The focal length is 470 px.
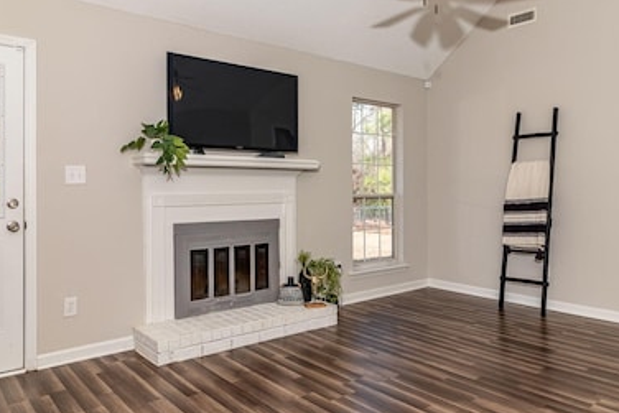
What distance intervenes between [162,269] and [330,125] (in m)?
2.12

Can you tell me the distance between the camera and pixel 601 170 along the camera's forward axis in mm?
4158

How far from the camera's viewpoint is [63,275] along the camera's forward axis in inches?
126

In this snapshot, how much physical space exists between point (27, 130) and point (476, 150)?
162 inches

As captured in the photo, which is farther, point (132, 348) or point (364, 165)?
point (364, 165)

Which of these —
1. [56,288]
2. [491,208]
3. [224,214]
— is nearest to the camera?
[56,288]

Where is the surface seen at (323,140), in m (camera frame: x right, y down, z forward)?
(0.14, -0.65, 4.63)

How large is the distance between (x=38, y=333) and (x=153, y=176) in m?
1.27

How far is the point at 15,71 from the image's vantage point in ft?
9.89

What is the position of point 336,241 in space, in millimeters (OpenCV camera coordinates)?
(274, 339, 4763)

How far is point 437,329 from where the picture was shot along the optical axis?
3.90 metres

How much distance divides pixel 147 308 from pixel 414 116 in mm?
3505

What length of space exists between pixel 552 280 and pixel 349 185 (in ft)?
6.96

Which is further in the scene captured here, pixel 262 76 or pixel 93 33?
pixel 262 76

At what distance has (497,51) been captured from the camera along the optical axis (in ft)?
15.7

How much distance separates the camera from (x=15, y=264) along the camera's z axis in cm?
305

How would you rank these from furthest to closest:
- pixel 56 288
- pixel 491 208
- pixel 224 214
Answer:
pixel 491 208 > pixel 224 214 > pixel 56 288

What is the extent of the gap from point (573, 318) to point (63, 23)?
4.68m

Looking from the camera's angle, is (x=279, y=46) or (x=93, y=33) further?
(x=279, y=46)

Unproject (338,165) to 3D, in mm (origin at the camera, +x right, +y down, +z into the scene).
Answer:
(292, -422, 4773)

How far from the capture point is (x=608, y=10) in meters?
4.03

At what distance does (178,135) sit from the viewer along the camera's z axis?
359cm

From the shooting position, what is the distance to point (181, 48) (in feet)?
12.1
